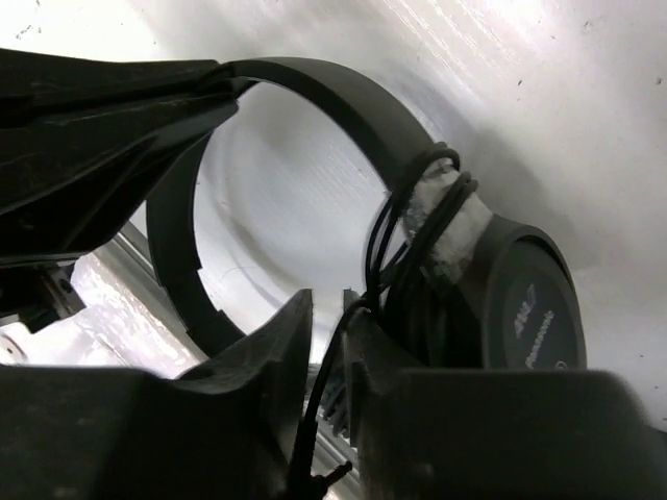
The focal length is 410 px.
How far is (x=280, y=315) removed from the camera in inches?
4.51

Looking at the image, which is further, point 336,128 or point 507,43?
point 336,128

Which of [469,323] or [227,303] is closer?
[469,323]

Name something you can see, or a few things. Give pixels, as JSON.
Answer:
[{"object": "cable", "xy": [387, 213]}]

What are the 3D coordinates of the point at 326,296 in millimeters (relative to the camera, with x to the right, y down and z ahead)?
(-9, 27, 221)

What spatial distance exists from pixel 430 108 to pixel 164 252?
0.140m

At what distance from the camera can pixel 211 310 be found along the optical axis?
22.0 centimetres

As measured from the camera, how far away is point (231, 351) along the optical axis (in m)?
0.090

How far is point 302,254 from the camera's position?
21.3cm

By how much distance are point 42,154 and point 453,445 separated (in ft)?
0.375

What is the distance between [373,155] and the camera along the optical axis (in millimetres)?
104

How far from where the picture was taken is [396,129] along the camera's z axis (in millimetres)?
108

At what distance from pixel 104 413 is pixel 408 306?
0.271 feet

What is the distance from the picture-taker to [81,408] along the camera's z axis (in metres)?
0.032

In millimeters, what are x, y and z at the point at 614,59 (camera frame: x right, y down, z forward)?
(75, -52, 112)

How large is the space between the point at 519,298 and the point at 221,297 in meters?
0.209

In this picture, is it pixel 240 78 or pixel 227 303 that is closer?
pixel 240 78

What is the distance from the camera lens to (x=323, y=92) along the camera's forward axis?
0.355ft
